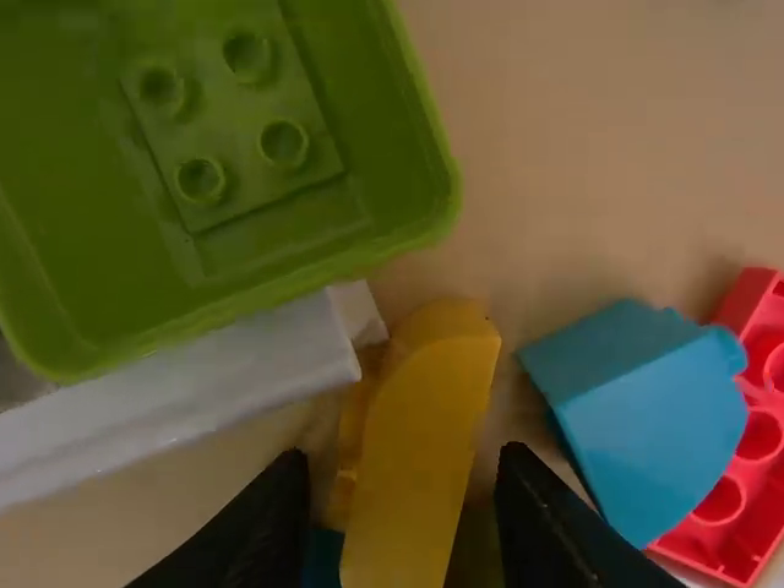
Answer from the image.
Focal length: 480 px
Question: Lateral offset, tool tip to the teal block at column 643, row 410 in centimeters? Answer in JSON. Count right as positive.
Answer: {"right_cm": 4.0}

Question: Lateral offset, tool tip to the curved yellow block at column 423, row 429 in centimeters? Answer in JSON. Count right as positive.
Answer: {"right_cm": 0.3}

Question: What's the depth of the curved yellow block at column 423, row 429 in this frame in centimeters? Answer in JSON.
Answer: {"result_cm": 8.2}

